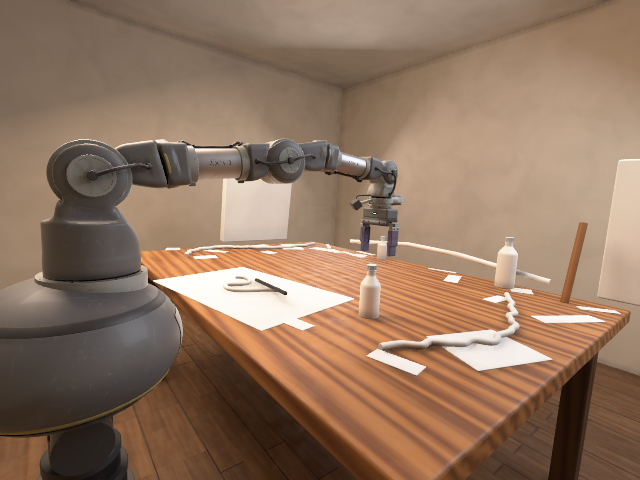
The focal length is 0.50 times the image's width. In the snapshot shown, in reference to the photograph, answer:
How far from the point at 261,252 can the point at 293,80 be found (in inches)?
108.45

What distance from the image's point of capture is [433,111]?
11.140ft

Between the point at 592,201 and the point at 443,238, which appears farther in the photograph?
the point at 443,238

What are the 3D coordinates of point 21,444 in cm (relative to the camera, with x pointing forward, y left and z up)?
(141.8, 127.2, -87.1)

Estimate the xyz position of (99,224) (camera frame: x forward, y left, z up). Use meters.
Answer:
(0.528, 0.350, 0.025)

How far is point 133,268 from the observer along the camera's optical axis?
1.916 ft

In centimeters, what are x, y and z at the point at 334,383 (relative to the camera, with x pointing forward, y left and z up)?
(63.7, -2.8, -27.5)

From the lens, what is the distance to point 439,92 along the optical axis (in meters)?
3.334

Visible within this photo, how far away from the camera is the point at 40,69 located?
2571mm

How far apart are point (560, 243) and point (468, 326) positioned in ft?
7.154

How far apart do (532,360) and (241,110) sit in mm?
3565

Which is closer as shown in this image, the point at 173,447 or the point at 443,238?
the point at 173,447

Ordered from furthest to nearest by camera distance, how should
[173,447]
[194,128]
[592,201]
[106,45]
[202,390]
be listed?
[194,128]
[106,45]
[592,201]
[202,390]
[173,447]

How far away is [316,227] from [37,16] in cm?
323.6

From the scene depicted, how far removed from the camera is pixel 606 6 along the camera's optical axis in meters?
2.319

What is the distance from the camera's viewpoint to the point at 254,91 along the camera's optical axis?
12.050 feet

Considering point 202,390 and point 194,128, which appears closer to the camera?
point 202,390

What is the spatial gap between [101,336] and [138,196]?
118.37 inches

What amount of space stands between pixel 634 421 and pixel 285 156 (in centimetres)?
233.5

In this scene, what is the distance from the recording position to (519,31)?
275.0cm

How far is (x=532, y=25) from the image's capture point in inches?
105.23

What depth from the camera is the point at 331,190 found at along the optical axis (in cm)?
454.0

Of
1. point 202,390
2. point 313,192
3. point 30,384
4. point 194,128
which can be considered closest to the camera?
point 30,384
